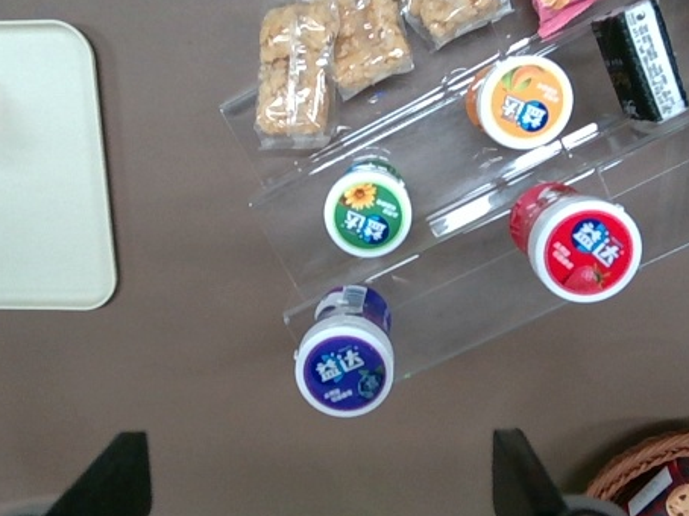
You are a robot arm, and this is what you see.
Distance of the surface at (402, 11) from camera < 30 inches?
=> Yes
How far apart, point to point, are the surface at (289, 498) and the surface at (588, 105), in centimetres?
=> Approximately 48.2 centimetres
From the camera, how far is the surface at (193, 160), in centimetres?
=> Approximately 53.5 centimetres
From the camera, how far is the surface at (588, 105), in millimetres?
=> Approximately 486 millimetres
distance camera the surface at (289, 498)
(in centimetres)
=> Approximately 61.8 centimetres
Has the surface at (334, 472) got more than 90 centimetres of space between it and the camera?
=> No
